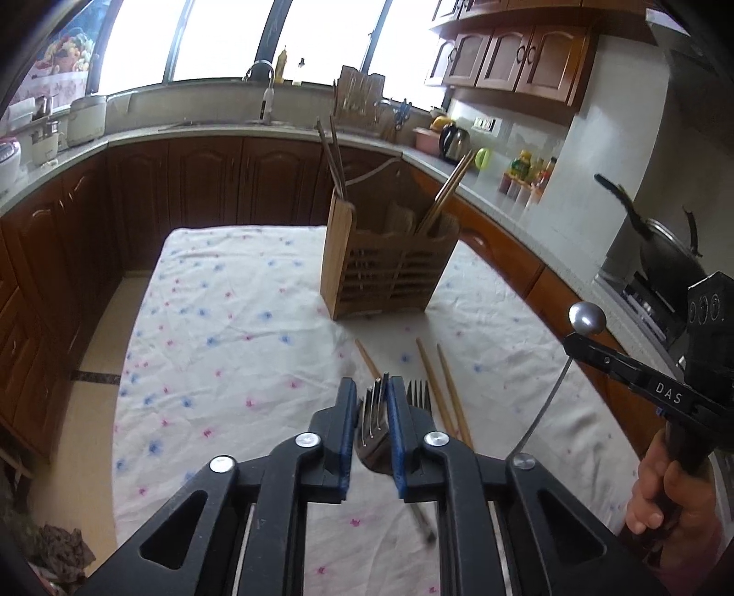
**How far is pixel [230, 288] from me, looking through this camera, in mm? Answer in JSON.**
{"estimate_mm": 377}

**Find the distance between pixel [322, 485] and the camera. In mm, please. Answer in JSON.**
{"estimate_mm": 64}

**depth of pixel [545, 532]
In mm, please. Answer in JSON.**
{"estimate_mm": 40}

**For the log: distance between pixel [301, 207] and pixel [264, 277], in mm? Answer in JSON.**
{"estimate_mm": 986}

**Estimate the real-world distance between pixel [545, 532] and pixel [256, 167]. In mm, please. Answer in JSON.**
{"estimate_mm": 1352}

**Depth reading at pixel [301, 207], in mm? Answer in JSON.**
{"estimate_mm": 1280}

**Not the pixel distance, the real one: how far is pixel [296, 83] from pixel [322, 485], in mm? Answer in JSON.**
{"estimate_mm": 1733}

